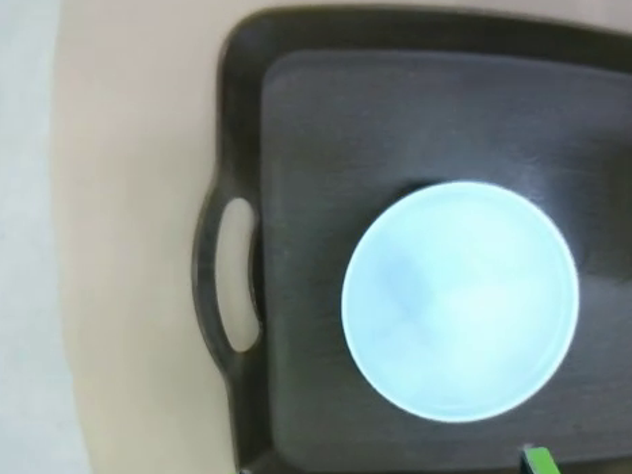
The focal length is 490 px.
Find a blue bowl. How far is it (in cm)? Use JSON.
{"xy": [460, 293], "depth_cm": 27.1}
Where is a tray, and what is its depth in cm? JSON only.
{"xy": [352, 109], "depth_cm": 25.7}
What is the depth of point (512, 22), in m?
0.250
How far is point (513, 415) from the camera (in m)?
0.304
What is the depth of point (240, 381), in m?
0.282
